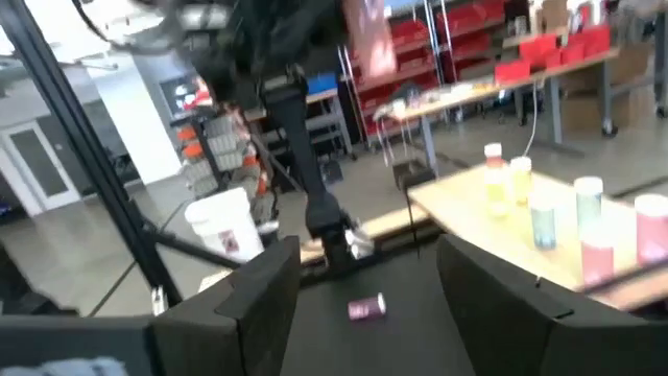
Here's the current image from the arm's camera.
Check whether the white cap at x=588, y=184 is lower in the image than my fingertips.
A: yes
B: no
B
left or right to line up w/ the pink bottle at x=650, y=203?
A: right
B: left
A
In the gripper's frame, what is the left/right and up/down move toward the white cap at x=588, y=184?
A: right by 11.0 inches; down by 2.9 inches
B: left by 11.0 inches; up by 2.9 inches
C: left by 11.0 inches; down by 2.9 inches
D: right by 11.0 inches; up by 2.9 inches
A
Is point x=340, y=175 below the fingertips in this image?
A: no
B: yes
A
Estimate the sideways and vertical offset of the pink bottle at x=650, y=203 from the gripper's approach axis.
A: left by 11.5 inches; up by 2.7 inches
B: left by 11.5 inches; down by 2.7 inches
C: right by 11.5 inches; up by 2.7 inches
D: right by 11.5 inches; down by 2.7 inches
D
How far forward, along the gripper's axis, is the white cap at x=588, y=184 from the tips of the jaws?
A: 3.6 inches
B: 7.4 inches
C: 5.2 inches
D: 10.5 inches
D
